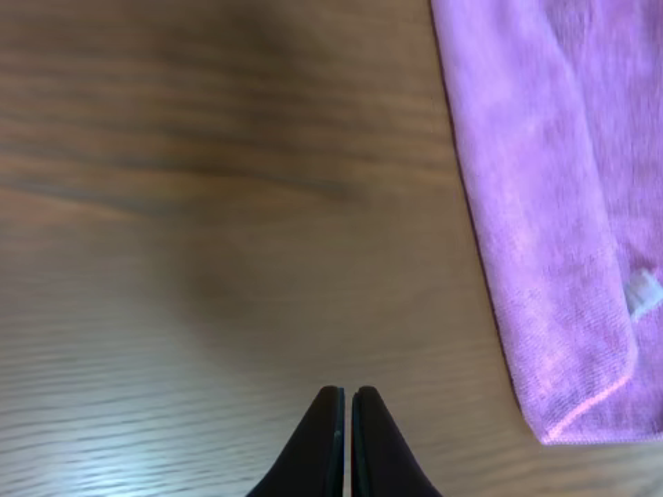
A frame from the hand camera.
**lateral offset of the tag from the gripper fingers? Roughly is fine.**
Right 184 mm

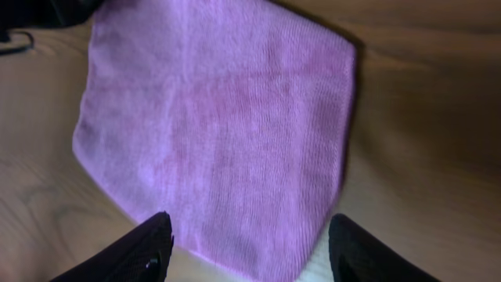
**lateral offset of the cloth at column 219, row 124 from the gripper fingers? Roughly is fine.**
Left 24 mm

